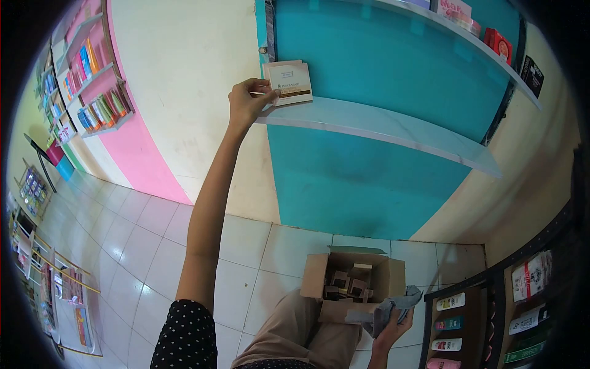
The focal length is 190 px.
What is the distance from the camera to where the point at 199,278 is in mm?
212

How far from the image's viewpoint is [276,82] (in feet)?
1.014

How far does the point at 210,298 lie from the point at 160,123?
617 mm

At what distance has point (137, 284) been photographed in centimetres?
66.4

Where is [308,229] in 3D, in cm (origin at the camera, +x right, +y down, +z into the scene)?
(5.8, 18.2, 89.3)

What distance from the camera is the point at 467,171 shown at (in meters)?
0.409

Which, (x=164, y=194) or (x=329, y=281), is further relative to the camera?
(x=164, y=194)

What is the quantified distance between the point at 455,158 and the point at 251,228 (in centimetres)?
85.8

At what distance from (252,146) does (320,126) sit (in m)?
0.283

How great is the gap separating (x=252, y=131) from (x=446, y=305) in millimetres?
988

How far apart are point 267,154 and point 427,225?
2.508 feet

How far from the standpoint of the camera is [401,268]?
589mm

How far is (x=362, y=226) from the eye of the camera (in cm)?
80.2

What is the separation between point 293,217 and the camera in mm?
834

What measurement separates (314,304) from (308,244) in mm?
308

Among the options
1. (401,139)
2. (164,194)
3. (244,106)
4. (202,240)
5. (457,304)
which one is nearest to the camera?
(202,240)

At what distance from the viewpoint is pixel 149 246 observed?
80.0cm

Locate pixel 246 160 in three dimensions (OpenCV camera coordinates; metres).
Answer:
(-0.164, -0.099, 0.600)

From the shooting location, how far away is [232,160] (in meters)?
0.283

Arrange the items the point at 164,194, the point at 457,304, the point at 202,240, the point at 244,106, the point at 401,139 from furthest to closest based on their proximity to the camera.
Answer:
1. the point at 164,194
2. the point at 457,304
3. the point at 401,139
4. the point at 244,106
5. the point at 202,240

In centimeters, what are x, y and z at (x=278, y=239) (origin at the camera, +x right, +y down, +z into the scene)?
(-8.3, 23.0, 87.1)

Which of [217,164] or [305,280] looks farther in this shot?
[305,280]
